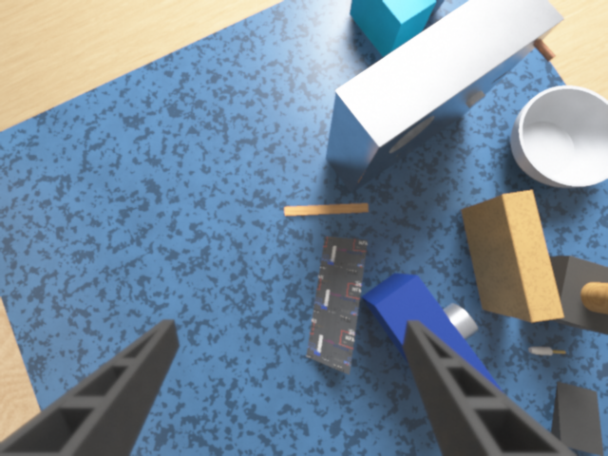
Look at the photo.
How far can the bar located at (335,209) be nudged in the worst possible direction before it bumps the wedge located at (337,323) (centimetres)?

2.9 centimeters

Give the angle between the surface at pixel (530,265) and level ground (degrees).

0 degrees

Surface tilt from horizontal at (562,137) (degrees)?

1 degree

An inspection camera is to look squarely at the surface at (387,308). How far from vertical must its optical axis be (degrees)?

0 degrees

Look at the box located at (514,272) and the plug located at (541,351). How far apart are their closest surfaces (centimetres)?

5.3 centimeters

